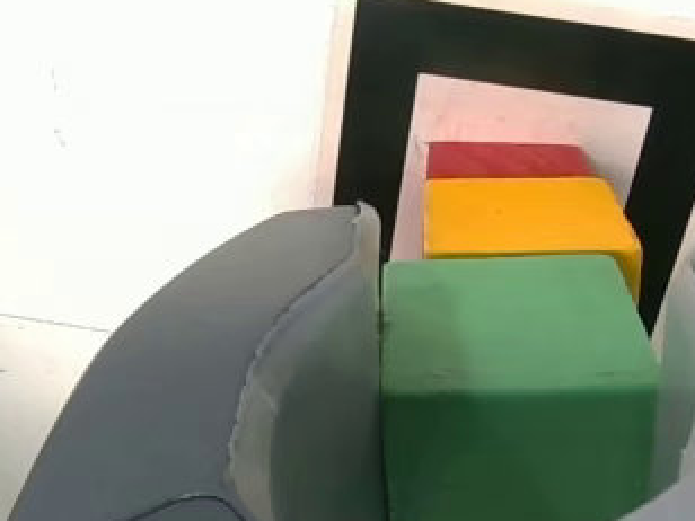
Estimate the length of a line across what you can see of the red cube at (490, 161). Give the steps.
True span ≈ 4.3 cm
Edge pixels: (427, 161), (592, 161)
Span in the image = 592 - 427 = 165 px
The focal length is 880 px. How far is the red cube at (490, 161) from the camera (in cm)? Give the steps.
Depth = focal length × true span / span in the image = 880 × 4.3 / 165 = 22.9 cm
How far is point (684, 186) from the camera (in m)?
0.236
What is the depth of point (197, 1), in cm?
22.3
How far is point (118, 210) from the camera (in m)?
0.252
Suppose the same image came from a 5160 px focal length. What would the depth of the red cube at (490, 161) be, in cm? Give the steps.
Depth = focal length × true span / span in the image = 5160 × 4.3 / 165 = 134.5 cm
